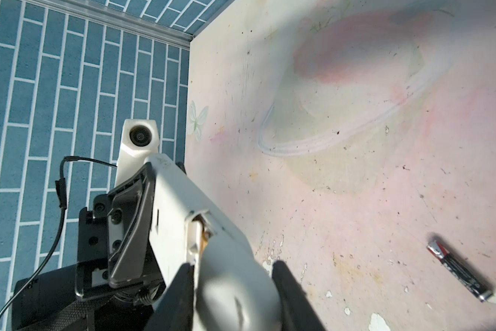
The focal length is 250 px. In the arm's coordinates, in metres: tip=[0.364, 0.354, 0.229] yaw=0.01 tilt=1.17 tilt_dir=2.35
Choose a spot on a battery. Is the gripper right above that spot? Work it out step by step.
Battery: at (469, 280)
Spot straight below the gripper: (452, 234)
Gap right in the picture ≈ 0.007 m
Gap up in the picture ≈ -0.029 m
Picture right, in the arm's axes = (cos(yaw), sin(yaw)) = (cos(0.01), sin(0.01)) = (1.000, 0.010)
Picture up, in the arm's axes = (-sin(yaw), cos(yaw)) = (-0.010, 1.000)
Move = gap right · picture right + gap up · picture up = 0.007 · (1.000, 0.010) + (-0.029) · (-0.010, 1.000) = (0.007, -0.029) m
Target = tip + move = (0.364, 0.354) + (0.007, -0.029) = (0.371, 0.325) m
Length of the move = √(0.007² + (-0.029)²) = 0.030 m
Lined up (within 0.02 m)? 0.030 ≥ 0.02, so no
